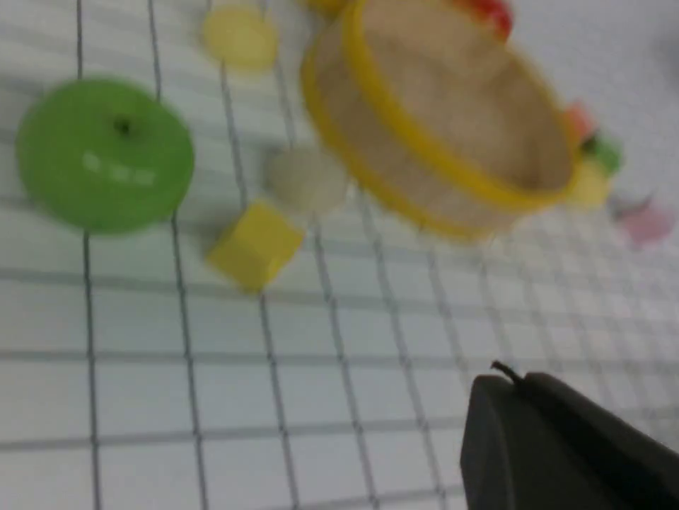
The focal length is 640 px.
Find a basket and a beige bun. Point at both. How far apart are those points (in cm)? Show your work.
Basket: pixel (409, 128), depth ≈ 39.6 cm
Beige bun: pixel (304, 180), depth ≈ 38.6 cm
Offset in the image plane ≈ 7.4 cm
Depth offset = 39.6 - 38.6 = 1.0 cm
Straight-line distance = √(offset in the image plane² + depth offset²) = √(7.4² + 1.0²) = 7.5 cm
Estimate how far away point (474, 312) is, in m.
0.432
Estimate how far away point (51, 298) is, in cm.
28.8
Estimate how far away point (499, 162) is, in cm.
48.5
